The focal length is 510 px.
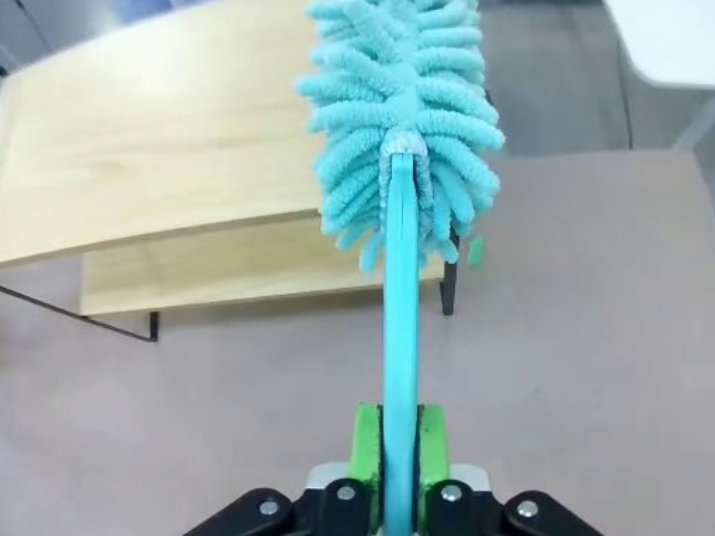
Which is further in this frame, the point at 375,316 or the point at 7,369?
the point at 7,369

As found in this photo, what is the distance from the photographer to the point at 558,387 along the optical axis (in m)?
0.570

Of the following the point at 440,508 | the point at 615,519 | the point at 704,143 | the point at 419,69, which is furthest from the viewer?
the point at 704,143

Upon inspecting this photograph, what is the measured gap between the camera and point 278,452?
1.953 ft

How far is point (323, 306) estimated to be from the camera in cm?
63.9

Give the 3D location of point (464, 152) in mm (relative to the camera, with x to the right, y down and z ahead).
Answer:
(31, -34, 143)

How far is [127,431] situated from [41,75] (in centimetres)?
47.7

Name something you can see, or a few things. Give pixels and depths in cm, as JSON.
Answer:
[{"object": "duster", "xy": [401, 93], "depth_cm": 14.4}]

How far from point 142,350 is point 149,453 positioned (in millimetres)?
145

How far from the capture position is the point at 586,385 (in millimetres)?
565

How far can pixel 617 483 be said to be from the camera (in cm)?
52.6

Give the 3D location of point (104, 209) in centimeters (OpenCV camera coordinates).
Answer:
(-17.4, -4.1, 31.9)

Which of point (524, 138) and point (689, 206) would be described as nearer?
point (689, 206)

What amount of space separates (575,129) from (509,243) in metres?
1.137

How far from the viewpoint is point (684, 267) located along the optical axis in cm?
57.9

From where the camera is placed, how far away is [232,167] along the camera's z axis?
0.311m

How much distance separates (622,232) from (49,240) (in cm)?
63.9

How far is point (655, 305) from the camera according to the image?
1.888 ft
